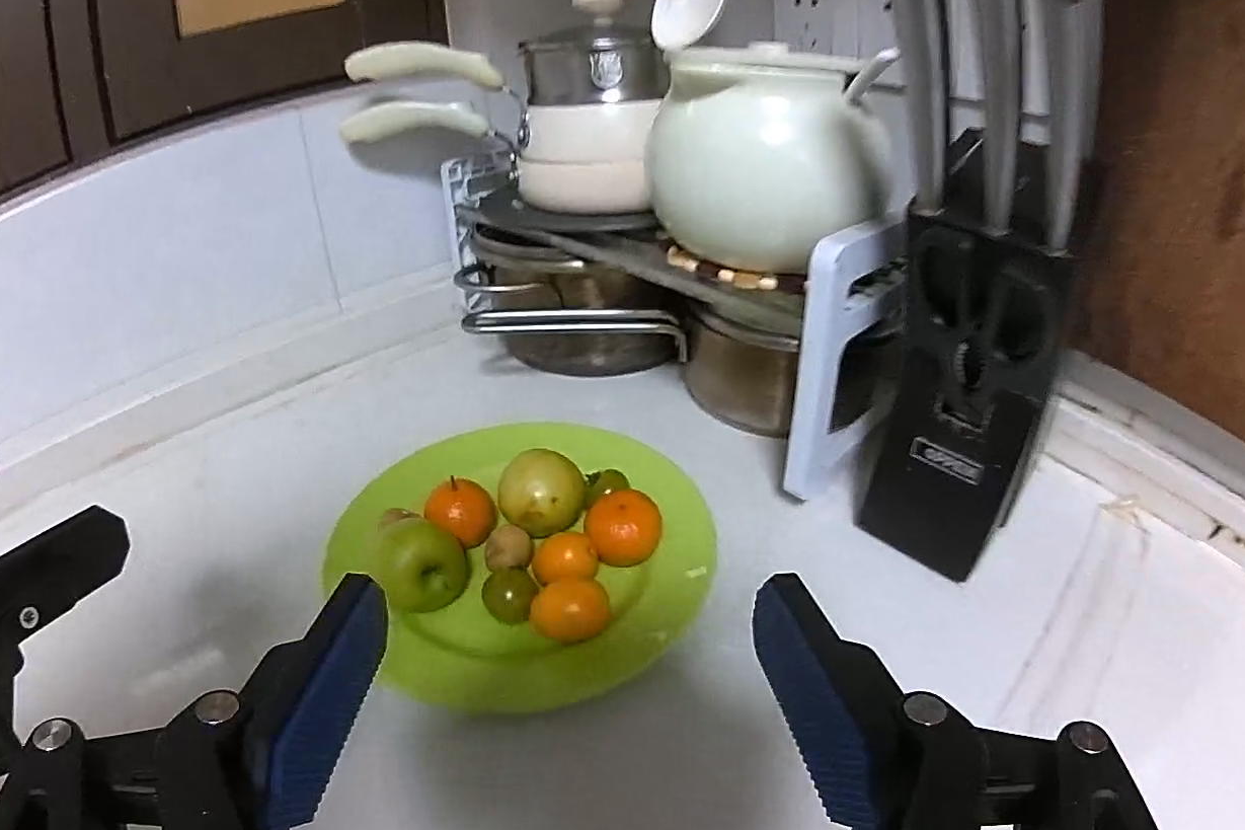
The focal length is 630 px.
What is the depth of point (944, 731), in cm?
6.5
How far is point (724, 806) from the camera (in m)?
0.220
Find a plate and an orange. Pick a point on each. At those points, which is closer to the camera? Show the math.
Plate: pixel (457, 658), depth ≈ 28.6 cm
Orange: pixel (625, 520), depth ≈ 32.4 cm
Depths: 28.6 < 32.4
Answer: plate
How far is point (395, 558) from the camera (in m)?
0.299
